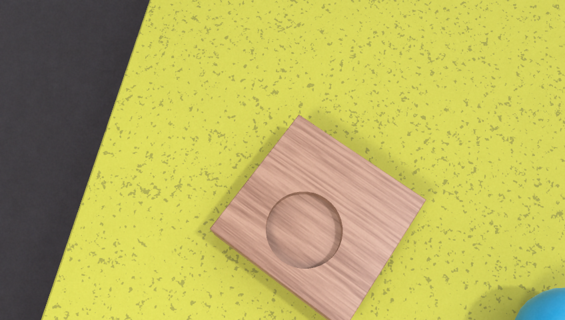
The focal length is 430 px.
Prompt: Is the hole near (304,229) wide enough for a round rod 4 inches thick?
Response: Nope

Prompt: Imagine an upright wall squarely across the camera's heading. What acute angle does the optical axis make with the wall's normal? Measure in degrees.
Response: 72

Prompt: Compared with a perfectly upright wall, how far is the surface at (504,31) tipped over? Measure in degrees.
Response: 90

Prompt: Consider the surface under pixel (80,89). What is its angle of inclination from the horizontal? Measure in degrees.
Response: 90

